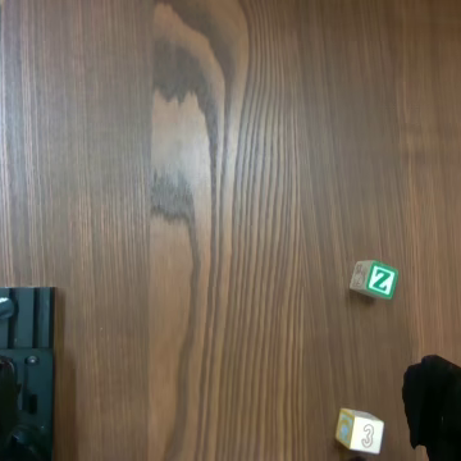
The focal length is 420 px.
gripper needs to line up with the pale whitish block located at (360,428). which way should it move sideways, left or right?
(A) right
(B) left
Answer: A
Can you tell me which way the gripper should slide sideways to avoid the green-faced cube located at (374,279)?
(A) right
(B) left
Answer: B
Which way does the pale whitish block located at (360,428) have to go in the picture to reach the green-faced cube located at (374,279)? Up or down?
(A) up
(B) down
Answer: A
